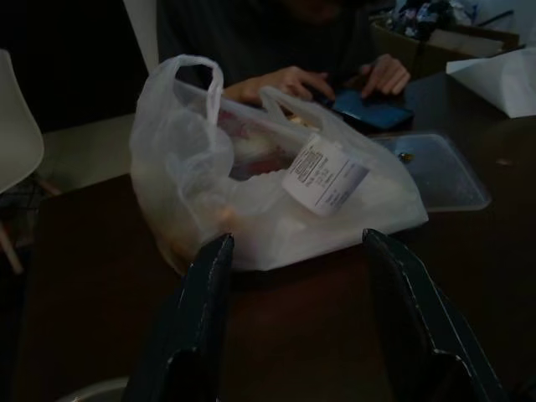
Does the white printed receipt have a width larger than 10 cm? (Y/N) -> N
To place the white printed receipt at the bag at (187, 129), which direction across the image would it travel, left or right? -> left
